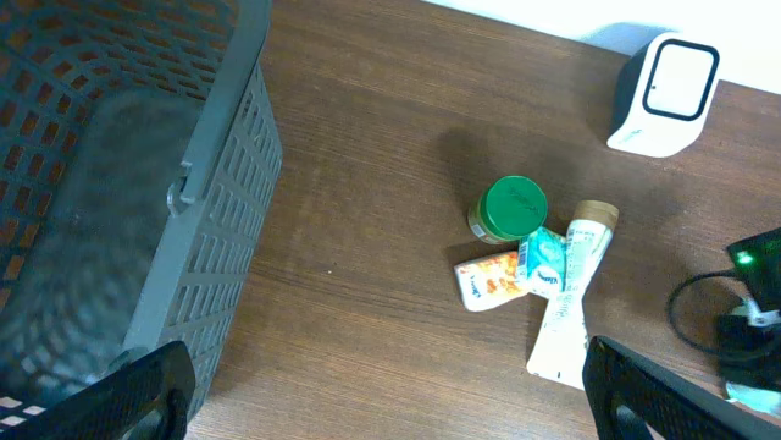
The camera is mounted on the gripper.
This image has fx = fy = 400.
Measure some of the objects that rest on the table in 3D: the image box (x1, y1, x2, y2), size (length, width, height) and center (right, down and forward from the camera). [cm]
green-lidded jar: [467, 176, 548, 244]; [7.1, 6.2, 8.2]; [12.9, -0.6, 46.0] cm

